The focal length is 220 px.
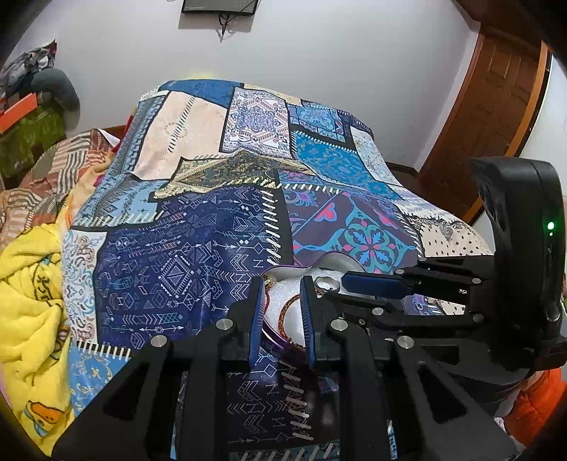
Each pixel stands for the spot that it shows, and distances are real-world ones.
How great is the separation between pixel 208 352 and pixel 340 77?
1.584 m

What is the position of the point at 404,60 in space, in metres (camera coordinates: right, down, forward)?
(0.905, -1.269, 1.085)

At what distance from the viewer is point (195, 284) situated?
155mm

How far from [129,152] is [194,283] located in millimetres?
335

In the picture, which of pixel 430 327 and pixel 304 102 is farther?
pixel 304 102

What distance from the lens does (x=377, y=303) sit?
0.122 meters

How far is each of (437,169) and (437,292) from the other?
216.6 centimetres

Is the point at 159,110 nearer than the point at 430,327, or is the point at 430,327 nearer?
the point at 430,327

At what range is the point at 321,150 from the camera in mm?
555

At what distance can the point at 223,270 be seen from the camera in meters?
0.171

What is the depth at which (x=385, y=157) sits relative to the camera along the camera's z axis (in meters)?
1.824

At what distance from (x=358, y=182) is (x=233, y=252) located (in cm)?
38.0

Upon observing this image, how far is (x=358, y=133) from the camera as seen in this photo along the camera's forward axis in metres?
0.673

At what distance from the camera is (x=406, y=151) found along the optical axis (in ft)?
5.975

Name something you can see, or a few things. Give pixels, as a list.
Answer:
- wooden door (496, 106)
- yellow towel (28, 283)
- ring (327, 283)
- bracelet (287, 312)

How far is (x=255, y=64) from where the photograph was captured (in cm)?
101.4

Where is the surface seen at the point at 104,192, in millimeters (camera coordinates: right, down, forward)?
(-258, -51, 230)

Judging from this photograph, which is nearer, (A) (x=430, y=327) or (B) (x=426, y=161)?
(A) (x=430, y=327)
